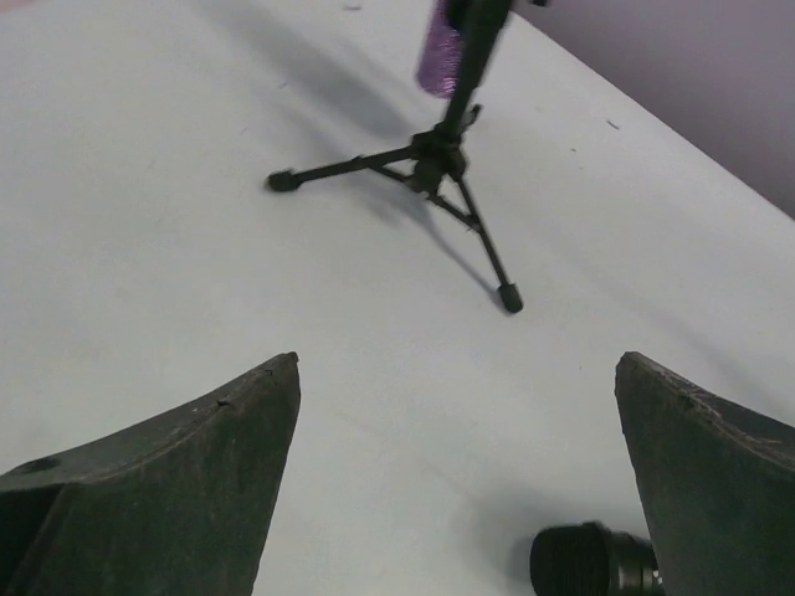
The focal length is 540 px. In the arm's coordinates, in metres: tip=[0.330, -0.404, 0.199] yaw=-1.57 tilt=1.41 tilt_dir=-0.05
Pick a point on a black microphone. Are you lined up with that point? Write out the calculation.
Black microphone: at (589, 561)
Where the gripper would land if lowered straight down: (379, 494)
Offset right in the image ≈ 0.109 m
Offset up in the image ≈ -0.037 m
Image right, in the arm's axes = (cos(yaw), sin(yaw)) = (cos(-1.57), sin(-1.57)) = (0.001, -1.000)
Image up, in the arm's axes = (-sin(yaw), cos(yaw)) = (1.000, 0.001)
Move = offset right · image right + offset up · image up = 0.109 · (0.001, -1.000) + (-0.037) · (1.000, 0.001) = (-0.037, -0.109) m
Goal = tip + move = (0.330, -0.404) + (-0.037, -0.109) = (0.293, -0.513) m
Distance to move = √((-0.037)² + (-0.109)²) = 0.115 m
Lined up (within 0.02 m)? 0.115 ≥ 0.02, so no
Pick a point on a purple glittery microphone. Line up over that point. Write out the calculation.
Purple glittery microphone: at (442, 49)
Where the gripper would land if lowered straight down: (379, 494)
Offset right in the image ≈ 0.010 m
Offset up in the image ≈ 0.262 m
Image right, in the arm's axes = (cos(yaw), sin(yaw)) = (cos(-1.57), sin(-1.57)) = (0.001, -1.000)
Image up, in the arm's axes = (-sin(yaw), cos(yaw)) = (1.000, 0.001)
Move = offset right · image right + offset up · image up = 0.010 · (0.001, -1.000) + 0.262 · (1.000, 0.001) = (0.262, -0.010) m
Goal = tip + move = (0.330, -0.404) + (0.262, -0.010) = (0.592, -0.414) m
Distance to move = √(0.262² + (-0.010)²) = 0.262 m
Lined up already (within 0.02 m)? 0.262 ≥ 0.02, so no
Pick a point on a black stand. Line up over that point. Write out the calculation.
Black stand: at (435, 148)
Where the gripper would land if lowered straight down: (379, 494)
Offset right in the image ≈ 0.014 m
Offset up in the image ≈ 0.208 m
Image right, in the arm's axes = (cos(yaw), sin(yaw)) = (cos(-1.57), sin(-1.57)) = (0.001, -1.000)
Image up, in the arm's axes = (-sin(yaw), cos(yaw)) = (1.000, 0.001)
Move = offset right · image right + offset up · image up = 0.014 · (0.001, -1.000) + 0.208 · (1.000, 0.001) = (0.208, -0.014) m
Goal = tip + move = (0.330, -0.404) + (0.208, -0.014) = (0.538, -0.418) m
Distance to move = √(0.208² + (-0.014)²) = 0.208 m
Lined up already (within 0.02 m)? 0.208 ≥ 0.02, so no
